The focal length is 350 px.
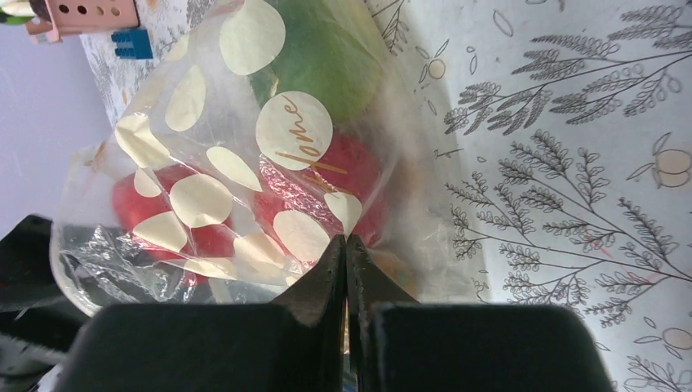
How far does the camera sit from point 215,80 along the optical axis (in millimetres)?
152

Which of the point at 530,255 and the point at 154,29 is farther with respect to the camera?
the point at 154,29

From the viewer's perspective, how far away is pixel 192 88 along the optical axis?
156 mm

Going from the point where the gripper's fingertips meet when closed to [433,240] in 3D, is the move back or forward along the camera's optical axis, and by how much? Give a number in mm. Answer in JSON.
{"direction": "forward", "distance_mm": 50}

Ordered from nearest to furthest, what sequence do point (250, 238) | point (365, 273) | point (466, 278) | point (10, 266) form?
point (365, 273) → point (250, 238) → point (466, 278) → point (10, 266)

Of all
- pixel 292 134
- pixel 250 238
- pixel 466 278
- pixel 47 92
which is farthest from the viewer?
pixel 47 92

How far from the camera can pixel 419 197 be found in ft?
0.639

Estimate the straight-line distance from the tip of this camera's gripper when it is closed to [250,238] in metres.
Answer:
0.051

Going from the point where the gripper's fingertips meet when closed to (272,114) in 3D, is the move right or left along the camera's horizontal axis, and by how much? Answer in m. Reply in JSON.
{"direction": "left", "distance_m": 0.032}

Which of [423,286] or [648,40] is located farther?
[423,286]

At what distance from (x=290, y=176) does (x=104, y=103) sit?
68.2 centimetres

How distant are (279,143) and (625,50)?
0.430 feet

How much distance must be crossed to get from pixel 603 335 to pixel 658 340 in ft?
0.061

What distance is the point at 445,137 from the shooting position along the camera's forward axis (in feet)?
0.586

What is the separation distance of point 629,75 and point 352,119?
103 mm

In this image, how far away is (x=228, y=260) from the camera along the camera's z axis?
0.582 ft

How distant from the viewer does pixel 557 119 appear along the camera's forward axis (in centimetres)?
14.1

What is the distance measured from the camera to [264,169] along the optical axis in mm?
154

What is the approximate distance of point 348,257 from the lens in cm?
11.8

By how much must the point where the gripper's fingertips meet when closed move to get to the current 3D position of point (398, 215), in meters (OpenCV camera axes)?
(0.028, -0.010, 0.048)

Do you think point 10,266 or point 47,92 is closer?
point 10,266

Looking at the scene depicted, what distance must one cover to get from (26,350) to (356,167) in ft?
0.793

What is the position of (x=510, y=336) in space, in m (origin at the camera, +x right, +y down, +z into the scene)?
(0.015, 0.012, 0.032)

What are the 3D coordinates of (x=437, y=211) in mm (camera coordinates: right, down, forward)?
(49, 6, 195)

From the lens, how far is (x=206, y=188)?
0.552 feet

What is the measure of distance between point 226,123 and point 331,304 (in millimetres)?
107

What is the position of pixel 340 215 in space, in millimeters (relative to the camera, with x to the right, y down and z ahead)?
(-4, 6, 151)
